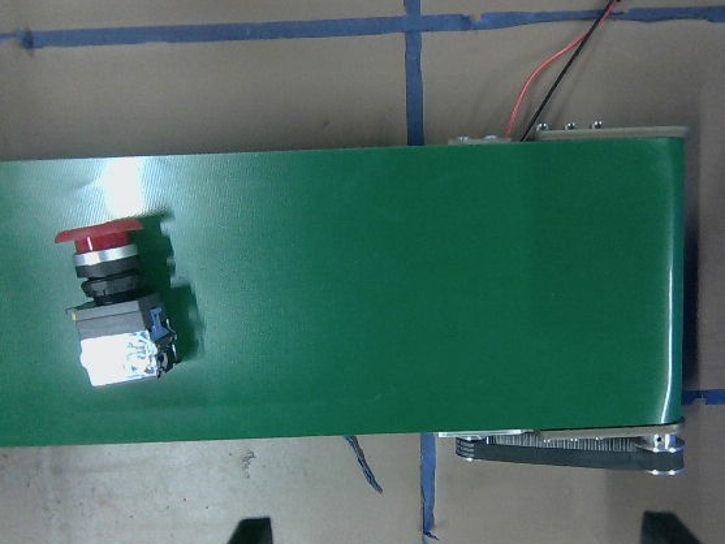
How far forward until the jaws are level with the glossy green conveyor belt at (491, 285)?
16.4 centimeters
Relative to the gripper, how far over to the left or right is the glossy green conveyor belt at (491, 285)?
Right by 3.1 centimeters
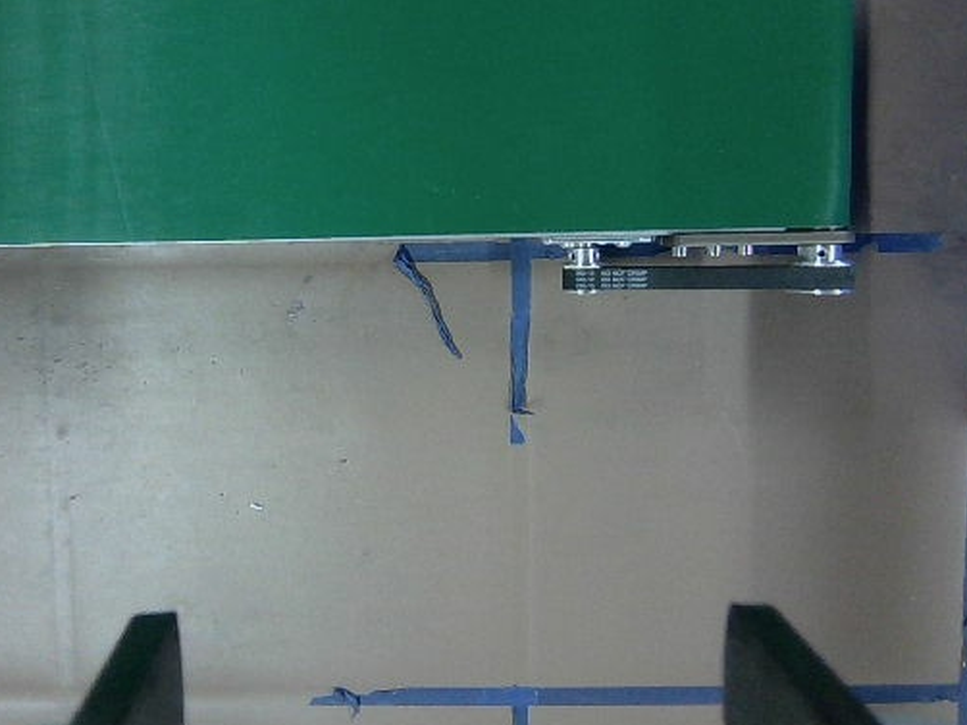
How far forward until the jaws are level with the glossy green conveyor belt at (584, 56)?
24.6 centimeters
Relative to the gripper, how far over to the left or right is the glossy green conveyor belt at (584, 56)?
Right by 7.5 centimeters
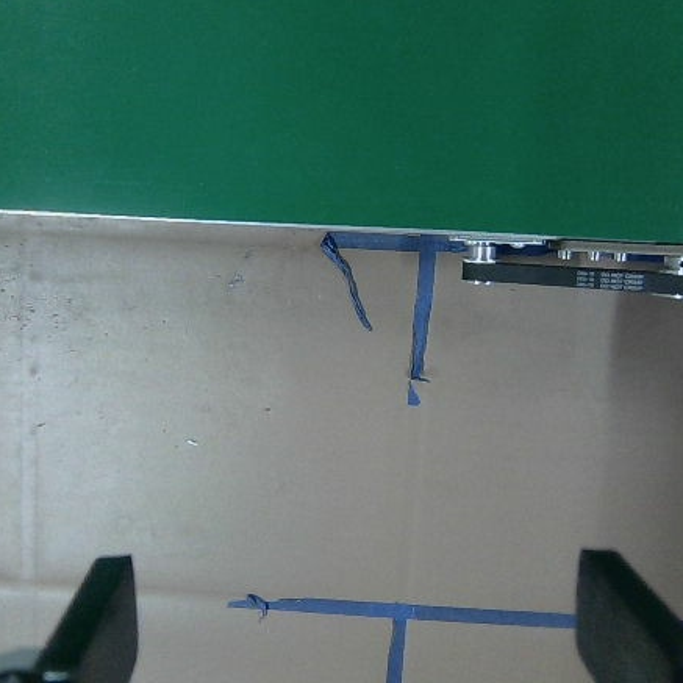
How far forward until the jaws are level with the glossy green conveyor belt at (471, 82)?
22.5 centimeters
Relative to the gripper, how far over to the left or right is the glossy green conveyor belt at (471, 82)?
Right by 7.5 centimeters
